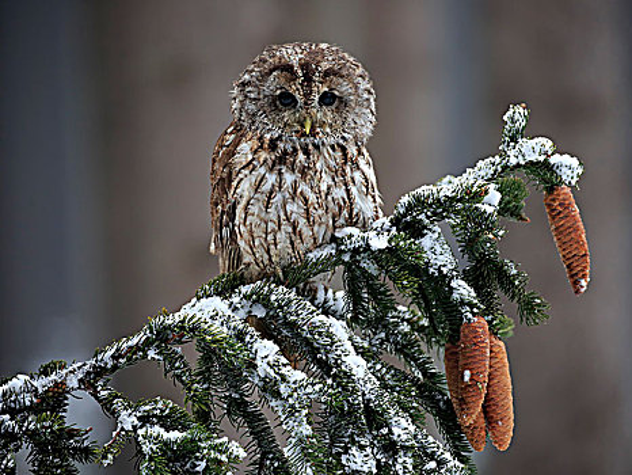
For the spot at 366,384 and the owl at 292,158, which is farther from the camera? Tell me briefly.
Farther: the owl at 292,158

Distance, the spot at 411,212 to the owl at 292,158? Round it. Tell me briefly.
My estimate is 0.24 meters.

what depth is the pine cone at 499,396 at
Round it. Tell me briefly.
The pine cone at 499,396 sits about 0.92 meters away.

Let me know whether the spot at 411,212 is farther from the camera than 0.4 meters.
yes

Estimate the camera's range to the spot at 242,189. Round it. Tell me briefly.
1.19 meters.

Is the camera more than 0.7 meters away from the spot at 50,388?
yes

